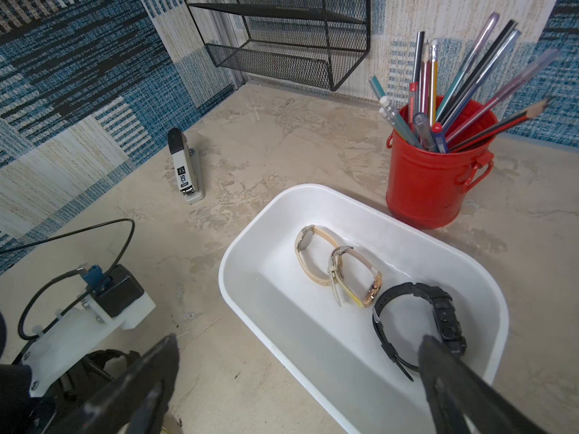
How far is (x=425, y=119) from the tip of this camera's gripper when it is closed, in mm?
177

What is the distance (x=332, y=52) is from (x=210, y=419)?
56.9 cm

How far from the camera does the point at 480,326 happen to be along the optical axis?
0.668 ft

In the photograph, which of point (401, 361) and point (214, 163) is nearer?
point (401, 361)

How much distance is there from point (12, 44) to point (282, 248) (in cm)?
54.7

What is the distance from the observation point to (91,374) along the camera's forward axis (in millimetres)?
209

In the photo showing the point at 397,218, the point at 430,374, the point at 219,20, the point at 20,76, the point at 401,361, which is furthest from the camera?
the point at 219,20

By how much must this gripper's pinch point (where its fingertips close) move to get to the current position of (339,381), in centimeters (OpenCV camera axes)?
(4.5, 10.0, 14.3)

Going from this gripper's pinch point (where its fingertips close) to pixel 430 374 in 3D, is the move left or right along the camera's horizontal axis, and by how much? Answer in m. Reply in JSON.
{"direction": "right", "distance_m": 0.047}

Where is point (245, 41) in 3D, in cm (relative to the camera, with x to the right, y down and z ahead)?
(-11.1, -41.6, 62.1)

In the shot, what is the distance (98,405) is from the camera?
0.066m

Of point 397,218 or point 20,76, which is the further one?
point 20,76

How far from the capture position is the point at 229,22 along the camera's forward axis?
61.3 cm

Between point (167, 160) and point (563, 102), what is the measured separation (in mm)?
690

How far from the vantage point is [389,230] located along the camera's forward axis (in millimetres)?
261

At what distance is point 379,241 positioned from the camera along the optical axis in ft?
0.926

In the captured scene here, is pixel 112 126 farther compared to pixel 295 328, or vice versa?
pixel 112 126

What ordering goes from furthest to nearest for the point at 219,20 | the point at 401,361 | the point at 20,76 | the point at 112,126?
the point at 219,20, the point at 112,126, the point at 20,76, the point at 401,361

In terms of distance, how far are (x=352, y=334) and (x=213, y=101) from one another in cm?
69.0

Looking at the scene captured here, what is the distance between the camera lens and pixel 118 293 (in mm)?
203

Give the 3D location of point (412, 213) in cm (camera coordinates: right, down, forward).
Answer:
(15.6, -0.4, 30.2)

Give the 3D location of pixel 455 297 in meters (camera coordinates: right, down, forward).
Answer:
(0.165, 0.074, 0.235)

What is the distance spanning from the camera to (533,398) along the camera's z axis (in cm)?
19.9

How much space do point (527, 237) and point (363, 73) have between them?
384 mm

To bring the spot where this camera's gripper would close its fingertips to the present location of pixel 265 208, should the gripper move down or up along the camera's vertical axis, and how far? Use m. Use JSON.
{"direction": "up", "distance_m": 0.060}

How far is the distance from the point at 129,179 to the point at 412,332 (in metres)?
0.582

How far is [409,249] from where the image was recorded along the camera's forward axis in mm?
255
